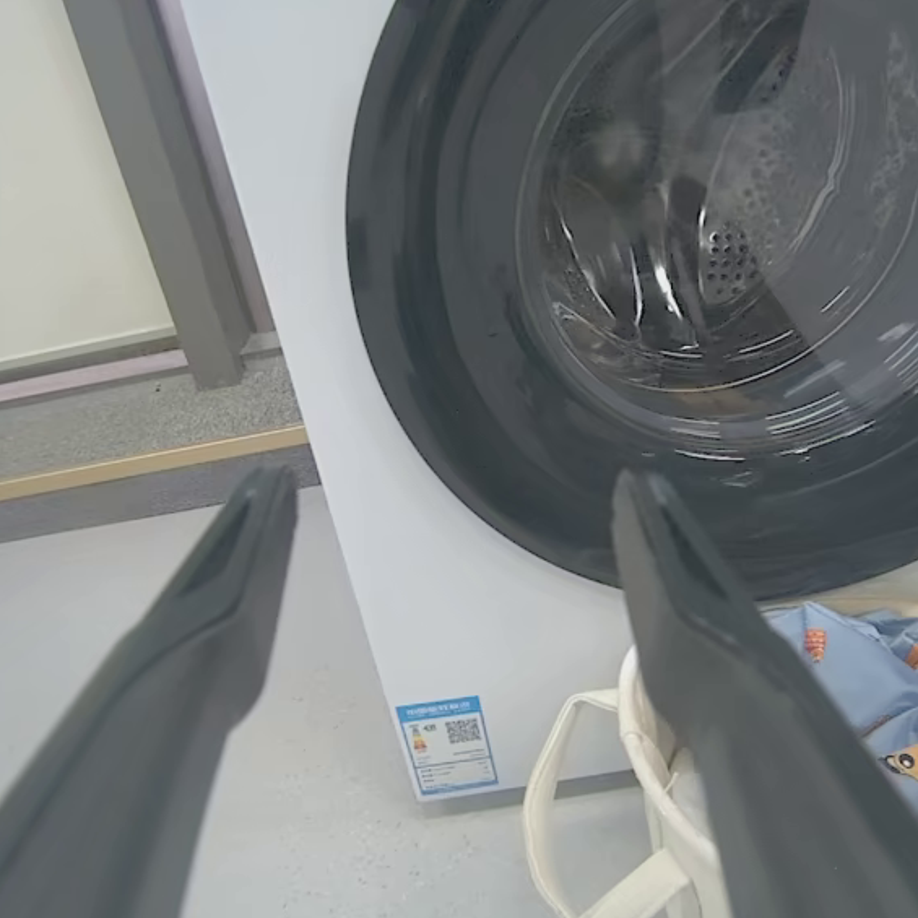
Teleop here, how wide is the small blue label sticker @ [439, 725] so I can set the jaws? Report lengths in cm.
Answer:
6.4 centimetres
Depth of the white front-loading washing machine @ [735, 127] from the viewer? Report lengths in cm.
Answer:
46.4 centimetres
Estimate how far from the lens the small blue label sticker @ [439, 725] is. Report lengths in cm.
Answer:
62.0 centimetres
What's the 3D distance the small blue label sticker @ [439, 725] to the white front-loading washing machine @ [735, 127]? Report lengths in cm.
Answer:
47.7 centimetres
